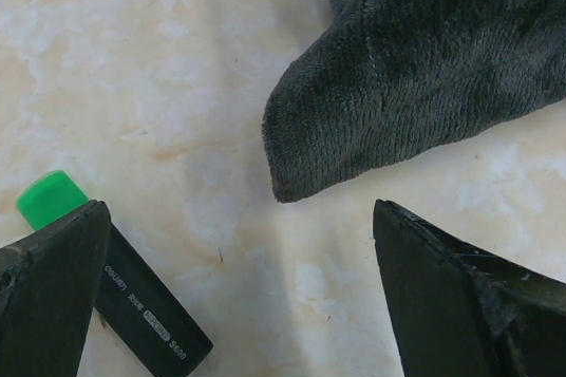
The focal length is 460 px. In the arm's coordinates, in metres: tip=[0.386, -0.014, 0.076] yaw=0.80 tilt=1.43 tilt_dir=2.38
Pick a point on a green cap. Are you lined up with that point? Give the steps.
Green cap: at (53, 195)
Spot straight below the gripper: (244, 272)
Gap right in the image ~ -0.084 m
Gap up in the image ~ 0.027 m
Image right, in the arm's axes = (cos(yaw), sin(yaw)) = (cos(0.80), sin(0.80)) = (0.697, 0.717)
Image up, in the arm's axes = (-sin(yaw), cos(yaw)) = (-0.717, 0.697)
Move = gap right * image right + gap up * image up = -0.084 * (0.697, 0.717) + 0.027 * (-0.717, 0.697) = (-0.078, -0.041) m
Goal = tip + move = (0.386, -0.014) + (-0.078, -0.041) = (0.308, -0.055) m
Length of the move = sqrt((-0.078)**2 + (-0.041)**2) = 0.088 m
Lined up (within 0.02 m)? 0.088 >= 0.02, so no
